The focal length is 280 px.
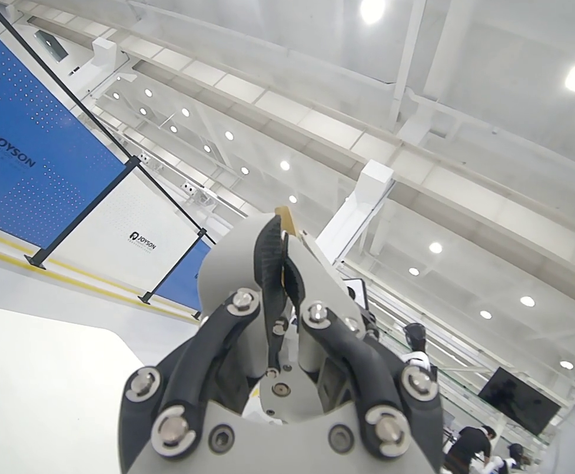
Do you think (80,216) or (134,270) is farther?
(134,270)

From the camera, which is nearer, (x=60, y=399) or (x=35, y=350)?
(x=60, y=399)

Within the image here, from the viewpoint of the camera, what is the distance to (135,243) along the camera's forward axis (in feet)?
9.468

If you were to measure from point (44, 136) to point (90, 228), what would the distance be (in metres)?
0.861

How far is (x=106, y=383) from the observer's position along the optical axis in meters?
0.473

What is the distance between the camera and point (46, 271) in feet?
6.960

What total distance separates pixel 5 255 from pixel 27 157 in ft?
2.272

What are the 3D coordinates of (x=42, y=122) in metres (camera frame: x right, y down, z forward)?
(-1.565, -0.735, 1.727)

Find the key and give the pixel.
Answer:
[285,220]

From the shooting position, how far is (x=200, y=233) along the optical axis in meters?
3.647

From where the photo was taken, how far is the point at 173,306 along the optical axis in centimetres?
409.3

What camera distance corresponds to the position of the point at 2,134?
1583 millimetres

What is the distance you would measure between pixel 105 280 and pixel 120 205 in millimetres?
874

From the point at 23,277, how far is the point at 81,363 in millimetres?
1940

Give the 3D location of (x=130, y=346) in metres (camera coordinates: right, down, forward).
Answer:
(-1.220, 0.851, 2.144)

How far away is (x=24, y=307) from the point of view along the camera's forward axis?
1551 mm

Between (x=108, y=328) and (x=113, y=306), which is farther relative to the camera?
(x=113, y=306)

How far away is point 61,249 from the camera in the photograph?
89.66 inches
